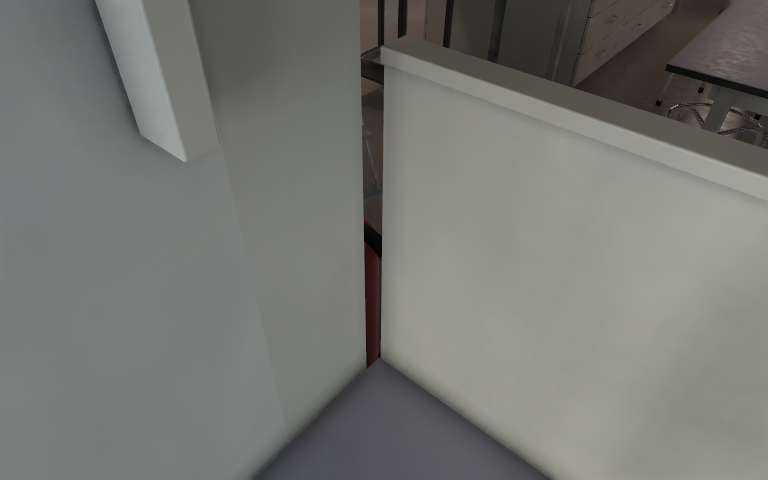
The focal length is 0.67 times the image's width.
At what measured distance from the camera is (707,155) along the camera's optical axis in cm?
30.9

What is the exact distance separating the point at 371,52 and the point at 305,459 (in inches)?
111.57

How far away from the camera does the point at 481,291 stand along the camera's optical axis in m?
0.51

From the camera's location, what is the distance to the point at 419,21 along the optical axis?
4211 mm

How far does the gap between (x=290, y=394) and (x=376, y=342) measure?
37.2 cm

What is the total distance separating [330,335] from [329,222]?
0.520ft

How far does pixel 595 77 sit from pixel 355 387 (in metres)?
3.38

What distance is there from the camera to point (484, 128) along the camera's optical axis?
40.8 centimetres

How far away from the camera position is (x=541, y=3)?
2.97m

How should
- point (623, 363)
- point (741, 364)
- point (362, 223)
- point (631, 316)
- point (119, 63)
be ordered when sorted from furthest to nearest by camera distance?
point (362, 223)
point (623, 363)
point (631, 316)
point (741, 364)
point (119, 63)

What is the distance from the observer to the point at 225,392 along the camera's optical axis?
48.0 centimetres

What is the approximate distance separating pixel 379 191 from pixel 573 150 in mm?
1733

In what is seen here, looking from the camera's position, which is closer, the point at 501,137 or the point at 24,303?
the point at 24,303

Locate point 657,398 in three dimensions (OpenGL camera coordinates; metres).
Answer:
(0.227, -0.132, -0.434)

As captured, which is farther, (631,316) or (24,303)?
(631,316)

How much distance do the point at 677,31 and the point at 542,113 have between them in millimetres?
4613

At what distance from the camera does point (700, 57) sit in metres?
1.85

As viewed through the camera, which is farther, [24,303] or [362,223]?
[362,223]

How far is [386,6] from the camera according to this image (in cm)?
447.3

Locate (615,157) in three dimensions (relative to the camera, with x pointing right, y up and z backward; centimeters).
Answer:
(15.5, 5.5, -35.0)

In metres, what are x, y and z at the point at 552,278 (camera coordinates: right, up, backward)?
(0.142, -0.033, -0.441)

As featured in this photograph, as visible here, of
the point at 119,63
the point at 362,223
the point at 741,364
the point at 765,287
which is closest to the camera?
the point at 119,63

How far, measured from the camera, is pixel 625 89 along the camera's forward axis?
333.5 centimetres
